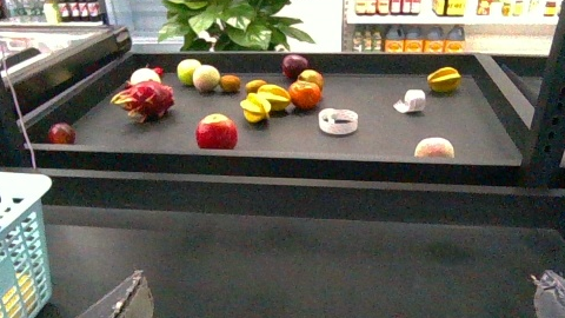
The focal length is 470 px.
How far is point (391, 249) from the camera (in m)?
0.764
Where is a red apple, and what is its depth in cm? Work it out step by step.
Pixel: (217, 130)
Endpoints: (195, 131), (237, 131)
Span in pixels = 237 − 195 = 42 px
Physical span ≈ 9.2 cm
Depth = focal length × physical span ÷ span in pixels = 470 × 9.2 ÷ 42 = 103.0 cm
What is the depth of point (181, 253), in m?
0.762
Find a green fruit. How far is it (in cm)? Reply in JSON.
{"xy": [185, 68], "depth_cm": 145.8}
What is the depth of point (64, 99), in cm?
118.7
